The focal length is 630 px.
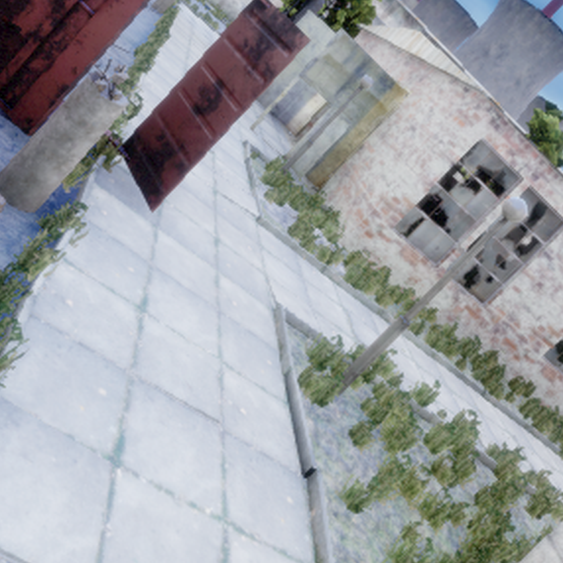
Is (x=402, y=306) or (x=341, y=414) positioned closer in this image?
(x=341, y=414)

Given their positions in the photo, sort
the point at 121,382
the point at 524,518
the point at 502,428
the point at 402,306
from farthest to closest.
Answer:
the point at 402,306 > the point at 502,428 > the point at 524,518 > the point at 121,382

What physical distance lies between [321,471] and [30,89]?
209 inches

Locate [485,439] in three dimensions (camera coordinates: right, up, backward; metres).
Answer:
(3.76, -2.76, -11.98)

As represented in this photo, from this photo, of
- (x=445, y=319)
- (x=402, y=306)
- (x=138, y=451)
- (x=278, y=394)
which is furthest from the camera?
(x=445, y=319)

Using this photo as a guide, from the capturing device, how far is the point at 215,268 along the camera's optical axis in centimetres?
878

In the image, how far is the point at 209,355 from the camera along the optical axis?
6.93 meters

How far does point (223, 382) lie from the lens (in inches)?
268

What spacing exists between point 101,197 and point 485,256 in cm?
1472

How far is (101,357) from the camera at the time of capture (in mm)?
5659

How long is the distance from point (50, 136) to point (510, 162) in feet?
39.2

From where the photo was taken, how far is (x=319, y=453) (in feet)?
23.6

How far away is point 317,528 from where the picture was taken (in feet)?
19.8

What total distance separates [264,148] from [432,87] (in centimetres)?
503

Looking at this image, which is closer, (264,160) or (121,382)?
(121,382)

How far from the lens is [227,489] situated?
5641 millimetres

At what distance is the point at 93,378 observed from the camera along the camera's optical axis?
17.7 ft

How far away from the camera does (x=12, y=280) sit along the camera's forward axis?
202 inches

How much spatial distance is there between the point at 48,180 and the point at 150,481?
9.70ft

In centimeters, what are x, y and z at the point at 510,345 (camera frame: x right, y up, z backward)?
(641, -164, -1763)

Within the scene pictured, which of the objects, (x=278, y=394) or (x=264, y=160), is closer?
(x=278, y=394)

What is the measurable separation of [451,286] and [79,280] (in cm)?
1204

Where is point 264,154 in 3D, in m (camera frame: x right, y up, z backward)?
(-0.42, 3.58, -17.08)
